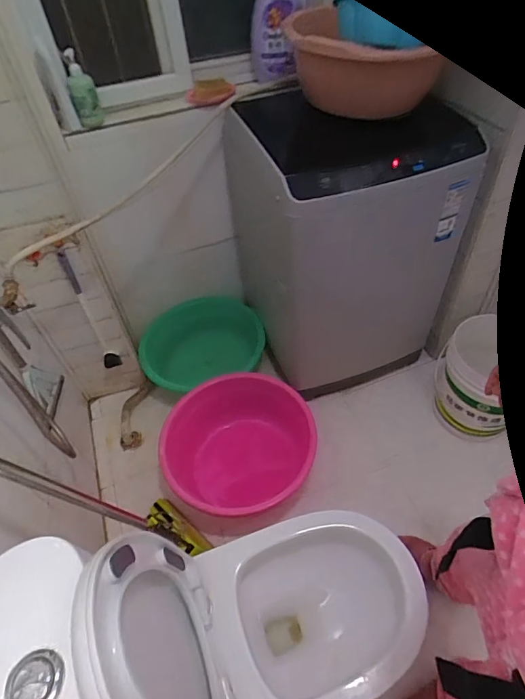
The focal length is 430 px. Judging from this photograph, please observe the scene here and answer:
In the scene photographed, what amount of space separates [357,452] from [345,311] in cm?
52.8

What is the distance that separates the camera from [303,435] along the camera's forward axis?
5.145ft

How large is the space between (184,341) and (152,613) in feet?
3.38

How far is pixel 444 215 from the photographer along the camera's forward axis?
117.6 centimetres

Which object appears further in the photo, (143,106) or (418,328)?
(418,328)

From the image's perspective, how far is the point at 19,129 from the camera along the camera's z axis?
3.420 ft

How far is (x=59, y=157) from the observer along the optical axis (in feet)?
4.16

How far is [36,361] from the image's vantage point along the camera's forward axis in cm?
144.4

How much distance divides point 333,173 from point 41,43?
2.856 feet

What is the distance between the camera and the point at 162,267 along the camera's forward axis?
168.9cm

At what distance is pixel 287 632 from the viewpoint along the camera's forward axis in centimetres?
105.0

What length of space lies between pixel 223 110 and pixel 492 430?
131.4 centimetres

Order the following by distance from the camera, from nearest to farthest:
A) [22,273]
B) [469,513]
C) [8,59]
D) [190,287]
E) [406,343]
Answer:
[8,59] → [22,273] → [469,513] → [406,343] → [190,287]

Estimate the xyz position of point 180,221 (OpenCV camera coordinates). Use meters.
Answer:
(-0.295, -0.458, 1.530)

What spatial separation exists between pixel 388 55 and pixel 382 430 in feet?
3.82

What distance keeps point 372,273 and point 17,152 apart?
100.9 centimetres

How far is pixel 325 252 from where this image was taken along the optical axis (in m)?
1.18

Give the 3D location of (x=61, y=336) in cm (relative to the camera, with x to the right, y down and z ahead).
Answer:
(-67.4, -4.2, 143.0)

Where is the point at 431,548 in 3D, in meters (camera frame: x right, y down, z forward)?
(0.482, 0.569, 1.221)

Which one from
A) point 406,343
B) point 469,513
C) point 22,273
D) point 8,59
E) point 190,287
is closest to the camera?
point 8,59

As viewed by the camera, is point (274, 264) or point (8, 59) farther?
point (274, 264)

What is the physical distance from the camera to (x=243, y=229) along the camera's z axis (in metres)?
1.69

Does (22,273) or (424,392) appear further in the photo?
(424,392)
